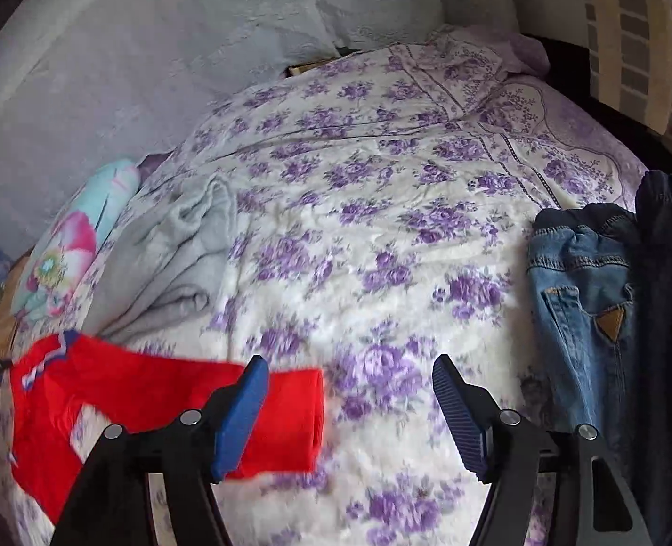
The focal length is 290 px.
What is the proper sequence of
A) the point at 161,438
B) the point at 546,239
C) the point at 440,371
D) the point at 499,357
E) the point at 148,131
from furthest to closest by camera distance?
the point at 148,131, the point at 546,239, the point at 499,357, the point at 440,371, the point at 161,438

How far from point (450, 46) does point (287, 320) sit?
1.885 feet

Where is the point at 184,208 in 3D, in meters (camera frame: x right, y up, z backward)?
(-0.156, 0.066, -0.264)

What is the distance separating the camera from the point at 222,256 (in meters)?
0.298

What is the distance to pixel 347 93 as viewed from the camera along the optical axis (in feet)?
1.511

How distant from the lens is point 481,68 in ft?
1.240

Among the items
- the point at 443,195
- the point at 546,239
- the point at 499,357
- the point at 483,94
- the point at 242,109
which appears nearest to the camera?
the point at 499,357

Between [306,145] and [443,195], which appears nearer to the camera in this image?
[443,195]

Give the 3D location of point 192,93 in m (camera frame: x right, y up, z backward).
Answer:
(-0.334, 0.414, -0.515)

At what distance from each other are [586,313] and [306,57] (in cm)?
62.4

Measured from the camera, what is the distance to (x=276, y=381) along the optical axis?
0.191 m

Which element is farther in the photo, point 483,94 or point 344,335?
point 483,94

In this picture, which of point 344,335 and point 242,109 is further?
point 242,109

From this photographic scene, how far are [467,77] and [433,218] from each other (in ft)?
1.163

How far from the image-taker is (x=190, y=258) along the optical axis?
263mm

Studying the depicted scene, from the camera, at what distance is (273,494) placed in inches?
5.80

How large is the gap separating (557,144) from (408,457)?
1.434 feet

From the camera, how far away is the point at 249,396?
0.090 metres

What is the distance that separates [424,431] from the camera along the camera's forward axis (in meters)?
0.153

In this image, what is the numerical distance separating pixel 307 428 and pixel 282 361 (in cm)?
6.5

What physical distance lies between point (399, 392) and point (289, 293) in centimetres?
13.3

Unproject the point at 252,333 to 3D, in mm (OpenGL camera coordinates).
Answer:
(-73, -52, -242)

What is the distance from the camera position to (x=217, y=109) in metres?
0.526
